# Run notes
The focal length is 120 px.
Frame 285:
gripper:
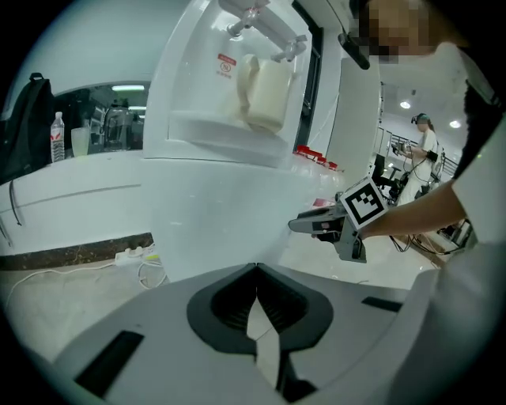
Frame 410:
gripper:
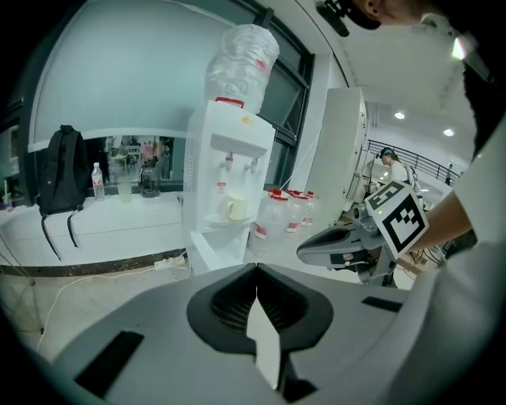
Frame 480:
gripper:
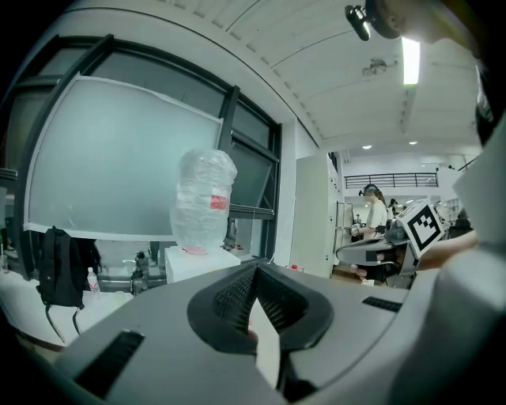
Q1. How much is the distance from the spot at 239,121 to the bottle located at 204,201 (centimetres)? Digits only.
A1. 145.0

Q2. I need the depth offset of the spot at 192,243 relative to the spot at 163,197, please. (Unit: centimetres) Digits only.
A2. -39.2

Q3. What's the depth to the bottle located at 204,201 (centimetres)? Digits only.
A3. 44.7

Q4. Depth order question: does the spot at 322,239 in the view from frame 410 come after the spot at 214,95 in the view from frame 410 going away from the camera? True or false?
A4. false

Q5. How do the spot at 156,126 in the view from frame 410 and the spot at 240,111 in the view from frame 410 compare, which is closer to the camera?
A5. spot at 240,111 in the view from frame 410

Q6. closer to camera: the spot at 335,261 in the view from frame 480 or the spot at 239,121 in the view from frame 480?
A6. spot at 239,121 in the view from frame 480

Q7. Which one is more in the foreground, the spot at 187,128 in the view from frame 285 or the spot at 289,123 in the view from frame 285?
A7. spot at 187,128 in the view from frame 285

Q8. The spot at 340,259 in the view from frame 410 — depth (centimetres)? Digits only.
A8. 14.7

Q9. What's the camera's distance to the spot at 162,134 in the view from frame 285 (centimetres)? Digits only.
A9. 10.9

